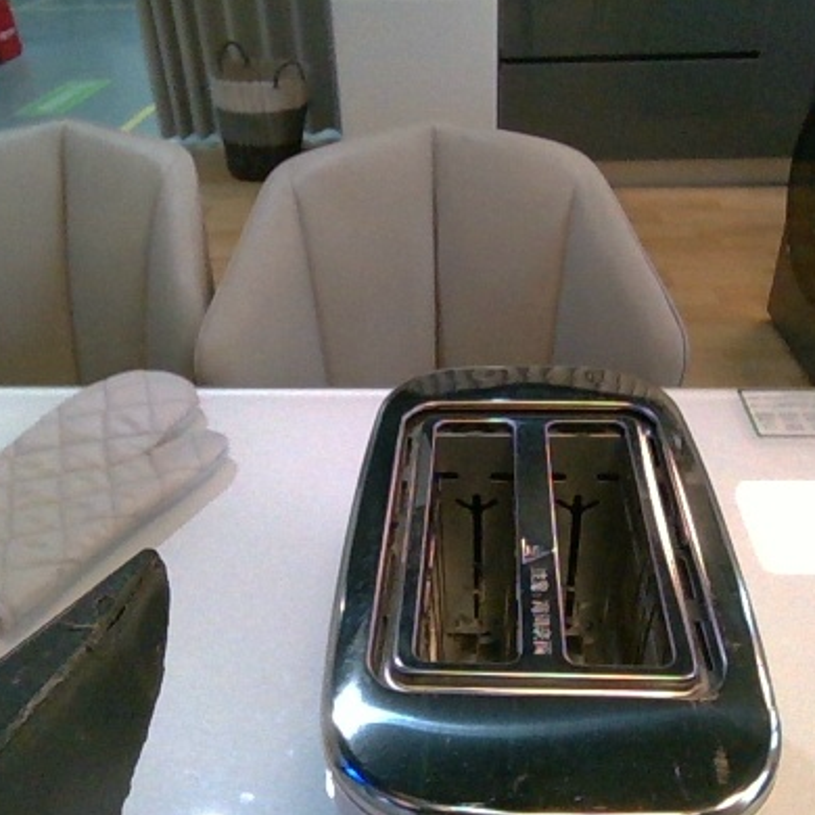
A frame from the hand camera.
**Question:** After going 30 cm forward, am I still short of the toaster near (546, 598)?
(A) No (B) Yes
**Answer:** A

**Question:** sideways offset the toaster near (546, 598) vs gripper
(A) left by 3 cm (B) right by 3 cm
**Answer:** B

